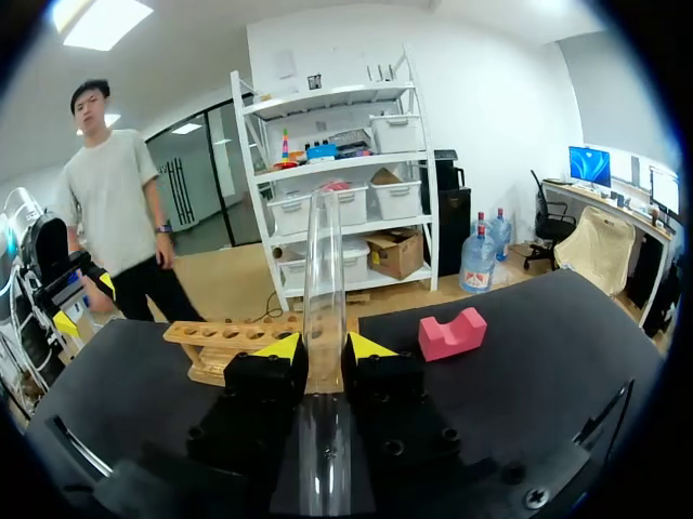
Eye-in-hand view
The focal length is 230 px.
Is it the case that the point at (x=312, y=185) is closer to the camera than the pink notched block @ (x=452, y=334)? No.
